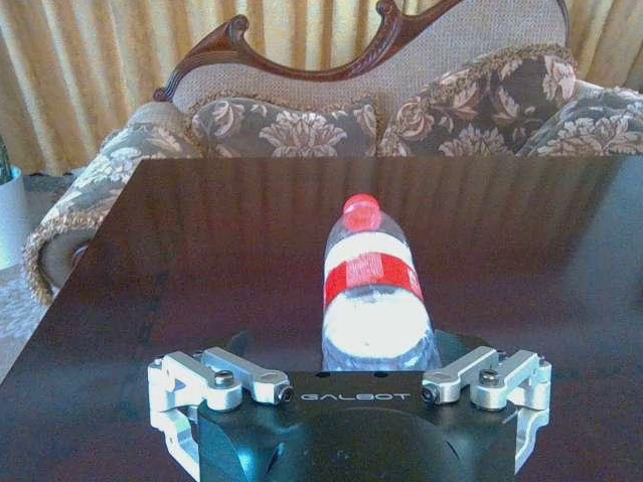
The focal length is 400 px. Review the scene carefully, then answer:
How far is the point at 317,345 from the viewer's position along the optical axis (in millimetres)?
275

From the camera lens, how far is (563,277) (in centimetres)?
35.4

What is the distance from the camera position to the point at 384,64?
159.6 centimetres

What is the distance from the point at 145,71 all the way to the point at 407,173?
1.93m

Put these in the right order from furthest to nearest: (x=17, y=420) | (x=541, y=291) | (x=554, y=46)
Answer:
(x=554, y=46) → (x=541, y=291) → (x=17, y=420)

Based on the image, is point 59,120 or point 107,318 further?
point 59,120

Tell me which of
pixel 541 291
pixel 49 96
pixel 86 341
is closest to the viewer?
pixel 86 341

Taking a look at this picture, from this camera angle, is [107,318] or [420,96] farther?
[420,96]

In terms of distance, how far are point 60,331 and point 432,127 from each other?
4.582 ft

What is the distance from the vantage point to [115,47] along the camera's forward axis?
191.2cm

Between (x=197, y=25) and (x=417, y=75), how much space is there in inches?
42.90

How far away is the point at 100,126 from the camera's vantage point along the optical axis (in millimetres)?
2079

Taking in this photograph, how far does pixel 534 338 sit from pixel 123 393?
0.28 meters

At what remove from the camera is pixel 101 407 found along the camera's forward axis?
22.5 cm

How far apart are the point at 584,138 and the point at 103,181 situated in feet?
4.35

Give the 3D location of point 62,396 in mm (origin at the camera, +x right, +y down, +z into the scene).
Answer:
(-152, 92, 230)

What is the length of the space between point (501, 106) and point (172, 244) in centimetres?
143.6

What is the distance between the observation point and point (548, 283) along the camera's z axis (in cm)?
34.7

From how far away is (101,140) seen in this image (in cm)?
211.6

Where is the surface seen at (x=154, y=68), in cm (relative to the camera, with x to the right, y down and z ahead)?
(-83.7, -86.3, 198.4)

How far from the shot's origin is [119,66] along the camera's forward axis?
77.23 inches

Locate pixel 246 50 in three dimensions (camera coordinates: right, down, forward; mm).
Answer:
(-286, -722, 1505)

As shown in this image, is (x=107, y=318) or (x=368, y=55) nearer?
(x=107, y=318)
